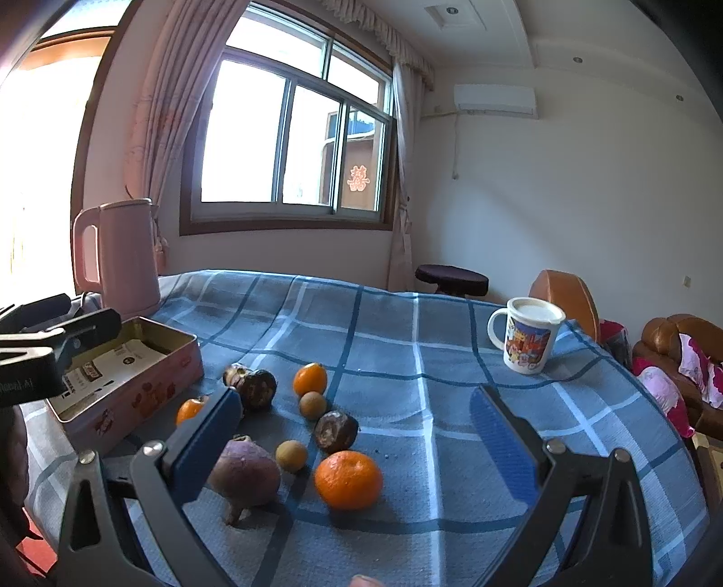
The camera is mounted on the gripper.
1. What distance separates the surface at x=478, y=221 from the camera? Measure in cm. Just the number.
226.3
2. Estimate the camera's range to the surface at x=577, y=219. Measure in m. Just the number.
1.657
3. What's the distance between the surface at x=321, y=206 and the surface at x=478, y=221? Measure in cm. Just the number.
143.7
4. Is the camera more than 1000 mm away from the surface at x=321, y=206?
Yes
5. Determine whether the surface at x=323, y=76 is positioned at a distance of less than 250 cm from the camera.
Yes
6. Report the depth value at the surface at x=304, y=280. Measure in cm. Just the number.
51.9
